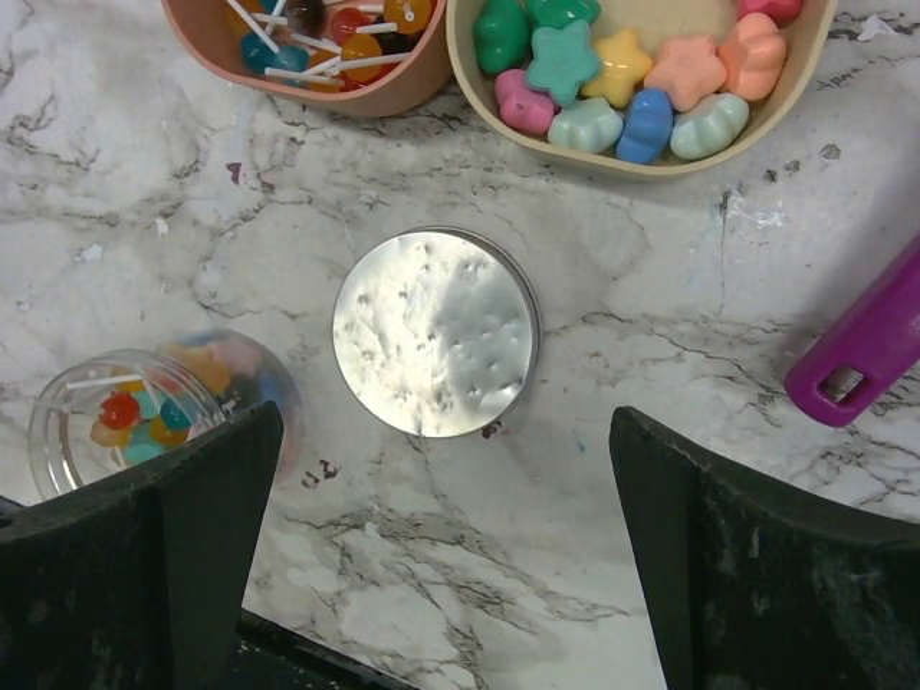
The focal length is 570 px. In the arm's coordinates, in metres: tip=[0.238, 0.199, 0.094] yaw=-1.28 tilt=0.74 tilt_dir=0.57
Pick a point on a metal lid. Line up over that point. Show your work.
Metal lid: at (436, 322)
Spot straight below the gripper: (494, 371)
Gap right in the image: about -0.023 m
Gap up in the image: about 0.018 m
Image right, in the arm's axes = (cos(yaw), sin(yaw)) = (cos(-1.28), sin(-1.28)) = (0.287, -0.958)
Image up, in the arm's axes = (-sin(yaw), cos(yaw)) = (0.958, 0.287)
Move = gap right * image right + gap up * image up = -0.023 * (0.287, -0.958) + 0.018 * (0.958, 0.287) = (0.011, 0.027) m
Target = tip + move = (0.238, 0.199) + (0.011, 0.027) = (0.249, 0.226) m
Distance to move = sqrt(0.011^2 + 0.027^2) = 0.029 m
Lined up before the move (within 0.02 m)? 0.029 >= 0.02, so no
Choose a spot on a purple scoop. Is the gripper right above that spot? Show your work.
Purple scoop: at (870, 345)
Spot straight below the gripper: (494, 371)
Gap right in the image: about 0.119 m
Gap up in the image: about 0.015 m
Image right, in the arm's axes = (cos(yaw), sin(yaw)) = (cos(-1.28), sin(-1.28)) = (0.287, -0.958)
Image up, in the arm's axes = (-sin(yaw), cos(yaw)) = (0.958, 0.287)
Move = gap right * image right + gap up * image up = 0.119 * (0.287, -0.958) + 0.015 * (0.958, 0.287) = (0.049, -0.110) m
Target = tip + move = (0.238, 0.199) + (0.049, -0.110) = (0.287, 0.089) m
Distance to move = sqrt(0.049^2 + (-0.110)^2) = 0.120 m
Lined up (within 0.02 m)? 0.120 >= 0.02, so no
